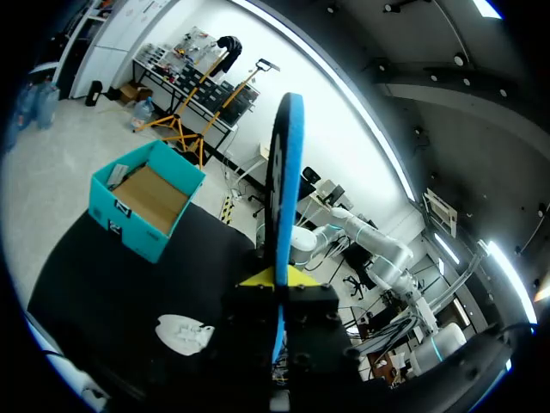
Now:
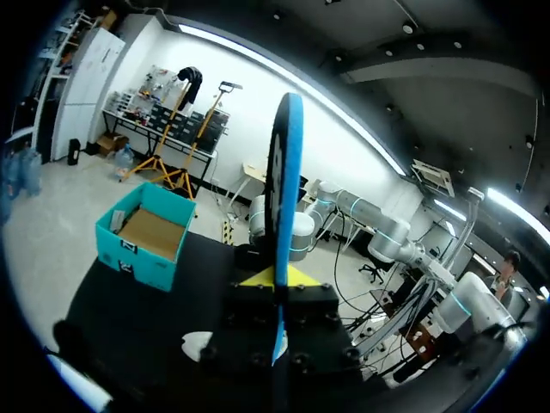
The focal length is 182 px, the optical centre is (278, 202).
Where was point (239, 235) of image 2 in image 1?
[239, 214]
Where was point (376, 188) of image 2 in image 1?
[383, 205]
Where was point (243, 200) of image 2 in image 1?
[251, 180]
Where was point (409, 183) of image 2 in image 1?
[415, 210]
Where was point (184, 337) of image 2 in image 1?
[160, 318]
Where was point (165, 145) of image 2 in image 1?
[187, 107]
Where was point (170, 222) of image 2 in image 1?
[174, 188]
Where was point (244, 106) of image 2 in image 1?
[277, 88]
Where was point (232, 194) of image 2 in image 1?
[242, 171]
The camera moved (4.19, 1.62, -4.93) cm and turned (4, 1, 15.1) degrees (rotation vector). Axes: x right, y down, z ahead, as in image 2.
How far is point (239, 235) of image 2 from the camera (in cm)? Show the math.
Same point in image 1: (239, 214)
Lens distortion: small
Corrected for the turn = (239, 214) rotated by (-4, -1, -15.1) degrees = (242, 237)
Disparity in x = 242 - 239 = 3 px, too small to triangulate
Depth by eye ≈ 262.2 cm
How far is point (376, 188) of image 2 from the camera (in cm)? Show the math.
Same point in image 1: (383, 205)
Lens distortion: too large to triangulate
Depth by eye ≈ 455.1 cm
